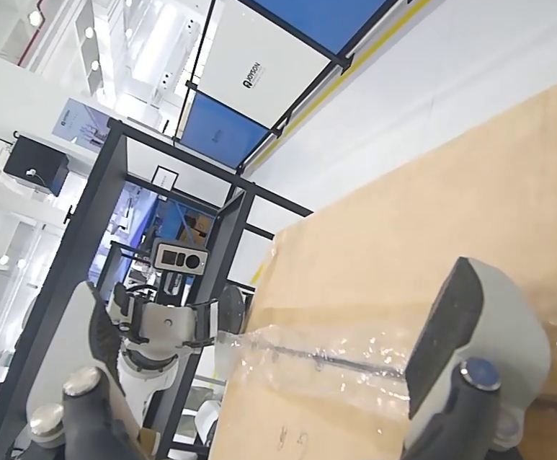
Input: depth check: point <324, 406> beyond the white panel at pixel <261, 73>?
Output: Nope
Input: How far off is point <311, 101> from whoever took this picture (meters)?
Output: 2.842
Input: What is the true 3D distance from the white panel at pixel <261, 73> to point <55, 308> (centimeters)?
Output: 230.0
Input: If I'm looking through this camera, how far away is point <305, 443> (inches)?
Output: 7.5
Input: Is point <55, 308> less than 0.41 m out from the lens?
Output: Nope
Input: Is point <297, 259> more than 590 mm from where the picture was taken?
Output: Nope
